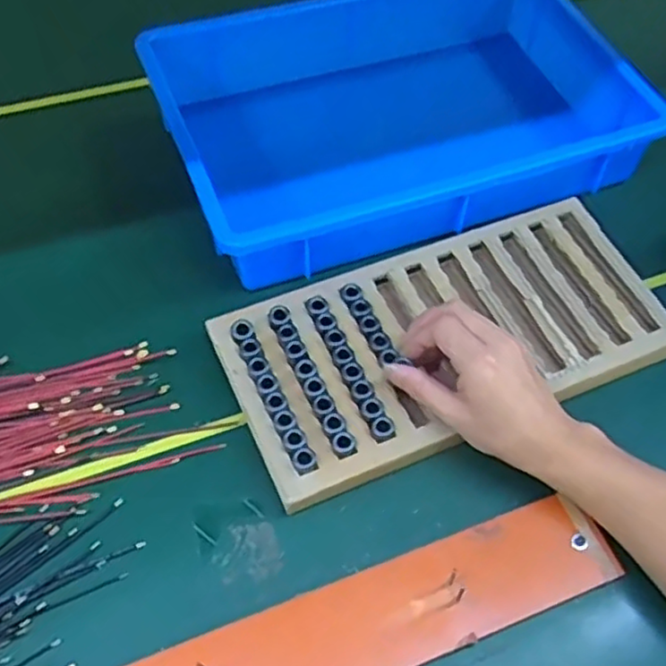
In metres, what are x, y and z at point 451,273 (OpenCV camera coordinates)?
(0.101, -0.049, 0.595)

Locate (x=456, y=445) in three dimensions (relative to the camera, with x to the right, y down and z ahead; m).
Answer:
(0.090, 0.082, 0.501)

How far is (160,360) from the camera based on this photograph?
56.1 cm

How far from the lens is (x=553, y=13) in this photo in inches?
27.22

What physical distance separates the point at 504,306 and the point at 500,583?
0.229 meters

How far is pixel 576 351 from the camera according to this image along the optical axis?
548 millimetres

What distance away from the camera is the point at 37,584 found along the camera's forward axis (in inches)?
18.51

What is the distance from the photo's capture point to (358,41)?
73.2cm

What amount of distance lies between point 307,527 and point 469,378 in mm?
156

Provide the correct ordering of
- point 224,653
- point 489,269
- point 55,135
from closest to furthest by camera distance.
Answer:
point 224,653 < point 489,269 < point 55,135

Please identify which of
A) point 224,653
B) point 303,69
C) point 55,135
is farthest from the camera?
point 303,69

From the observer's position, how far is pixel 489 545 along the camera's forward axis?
465mm

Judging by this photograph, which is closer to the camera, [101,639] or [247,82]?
[101,639]

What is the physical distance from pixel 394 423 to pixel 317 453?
2.37 inches

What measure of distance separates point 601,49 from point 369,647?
0.544 meters

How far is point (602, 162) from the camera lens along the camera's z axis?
0.622 metres

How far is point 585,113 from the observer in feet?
2.254

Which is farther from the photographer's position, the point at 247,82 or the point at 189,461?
the point at 247,82

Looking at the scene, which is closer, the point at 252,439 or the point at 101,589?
the point at 101,589

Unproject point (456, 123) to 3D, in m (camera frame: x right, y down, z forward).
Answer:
(0.132, -0.221, 0.762)

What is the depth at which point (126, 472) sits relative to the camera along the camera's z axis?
518 mm

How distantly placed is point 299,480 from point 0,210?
371 millimetres

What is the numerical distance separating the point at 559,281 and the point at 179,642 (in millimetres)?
403
